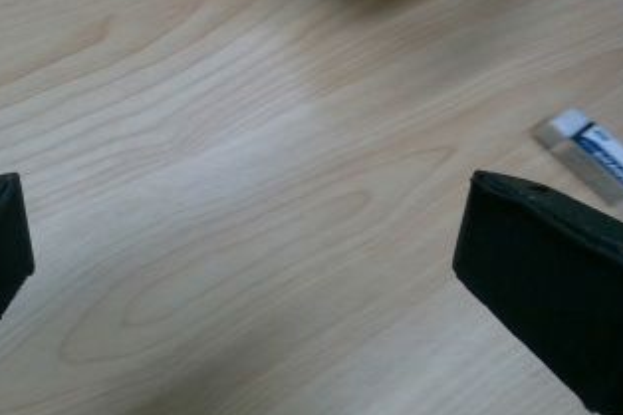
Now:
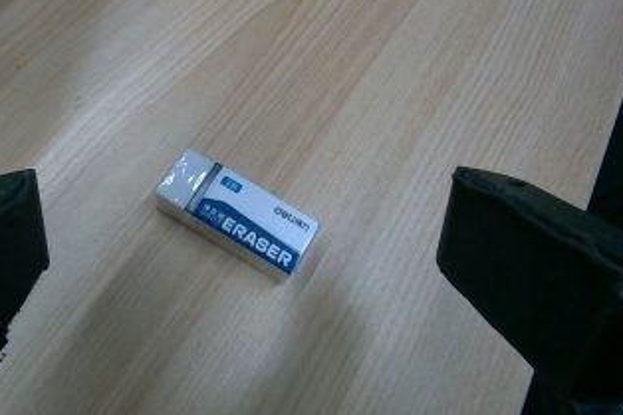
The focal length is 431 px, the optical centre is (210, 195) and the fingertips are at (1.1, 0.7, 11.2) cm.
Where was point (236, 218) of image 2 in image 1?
[604, 153]
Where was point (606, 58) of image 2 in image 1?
out of view
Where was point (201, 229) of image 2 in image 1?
[571, 153]
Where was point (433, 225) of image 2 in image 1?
out of view
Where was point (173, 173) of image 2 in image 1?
[562, 117]
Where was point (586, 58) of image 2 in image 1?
out of view
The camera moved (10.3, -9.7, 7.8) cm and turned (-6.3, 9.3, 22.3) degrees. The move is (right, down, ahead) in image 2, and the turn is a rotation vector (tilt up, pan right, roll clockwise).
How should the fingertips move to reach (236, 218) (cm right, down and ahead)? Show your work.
Match in image 1: (604, 153)
Lens distortion: small
Without the rotation = (604, 153) rotated by (6.3, -9.3, -22.3) degrees = (455, -9)
Disparity in y = -9 - 218 = -227 px
Pixels from centre = -9 - 195 = -204 px
Depth = (focal length · move down - pixels from centre · move ahead) / disparity = (431 · (-9.7) - (-204) · 7.8) / (-227) = (-4180.7 - (-1591.2)) / (-227) = -2589.5 / (-227) = 11.4 cm
Right of the camera = (x - centre x) · depth / focal length = (236 - 210) · 11.4 / 431 = 0.7 cm
Down from the camera = (y - centre y) · depth / focal length = (218 - 195) · 11.4 / 431 = 0.6 cm
Offset = (right, down, depth) - fingertips = (0.7, 0.6, 11.4) - (1.1, 0.7, 11.2) = (-0.4, -0.1, 0.2) cm
Between the fingers? yes
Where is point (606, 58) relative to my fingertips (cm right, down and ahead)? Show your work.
Match in image 1: out of view, so can't triangulate
Estimated depth ≈ 16.5 cm
Right of the camera ≈ 15.3 cm
Down from the camera ≈ -5.3 cm
Offset = (right, down, depth) - fingertips = (15.3, -5.3, 16.5) - (1.1, 0.7, 11.2) = (14.2, -6.0, 5.3) cm
Between the fingers? no
